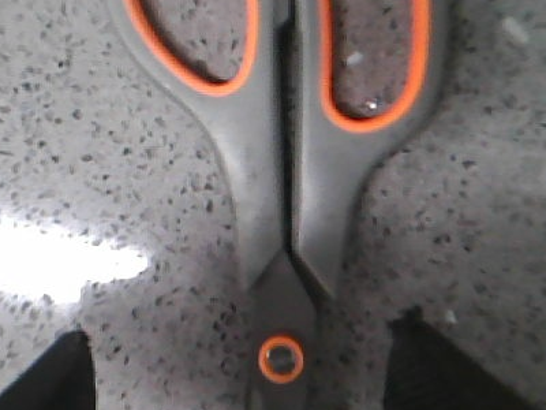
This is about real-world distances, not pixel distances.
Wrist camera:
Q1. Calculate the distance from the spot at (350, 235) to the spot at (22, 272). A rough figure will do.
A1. 3 inches

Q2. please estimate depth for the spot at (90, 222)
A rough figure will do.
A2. 6 inches

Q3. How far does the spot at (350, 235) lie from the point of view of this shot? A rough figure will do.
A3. 6 inches

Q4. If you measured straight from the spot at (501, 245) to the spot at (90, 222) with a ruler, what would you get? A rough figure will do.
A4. 4 inches

